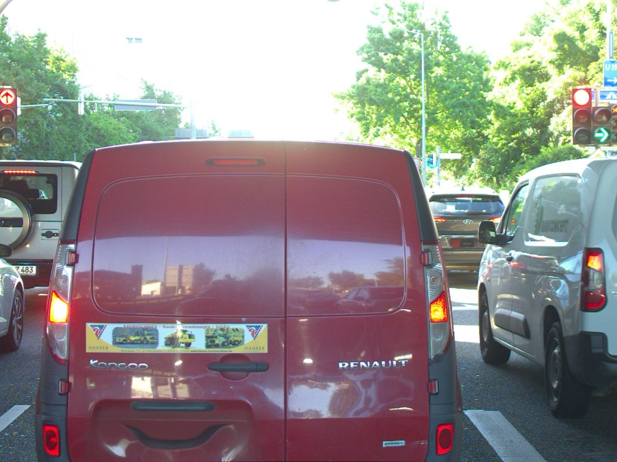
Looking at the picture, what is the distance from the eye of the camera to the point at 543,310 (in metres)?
9.68

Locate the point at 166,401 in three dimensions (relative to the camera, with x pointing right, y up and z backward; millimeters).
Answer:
(-545, -652, -5074)

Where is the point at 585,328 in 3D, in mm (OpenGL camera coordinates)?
(1781, -624, -8488)

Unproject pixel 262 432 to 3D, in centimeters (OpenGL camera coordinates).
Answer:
(-18, -76, -505)

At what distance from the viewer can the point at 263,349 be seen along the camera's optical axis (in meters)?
5.09

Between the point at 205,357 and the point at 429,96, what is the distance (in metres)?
68.9

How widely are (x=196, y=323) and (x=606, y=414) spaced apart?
4.32m

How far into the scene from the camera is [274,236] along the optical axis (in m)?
5.10

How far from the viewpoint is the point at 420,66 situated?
70968mm

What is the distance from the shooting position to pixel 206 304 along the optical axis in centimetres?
507

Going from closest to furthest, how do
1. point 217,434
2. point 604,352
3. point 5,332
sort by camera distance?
point 217,434
point 604,352
point 5,332

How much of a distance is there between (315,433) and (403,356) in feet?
1.48

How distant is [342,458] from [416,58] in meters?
68.3

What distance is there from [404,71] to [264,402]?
7043 centimetres

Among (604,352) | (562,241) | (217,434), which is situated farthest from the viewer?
(562,241)

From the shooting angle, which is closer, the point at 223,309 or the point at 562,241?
the point at 223,309

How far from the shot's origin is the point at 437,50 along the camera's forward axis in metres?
71.2

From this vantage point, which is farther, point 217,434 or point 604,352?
point 604,352

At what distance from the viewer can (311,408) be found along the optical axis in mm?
5061

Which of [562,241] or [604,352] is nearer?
[604,352]

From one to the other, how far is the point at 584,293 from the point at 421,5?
221 feet

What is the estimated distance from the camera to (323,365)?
5082mm

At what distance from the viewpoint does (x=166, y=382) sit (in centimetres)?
506
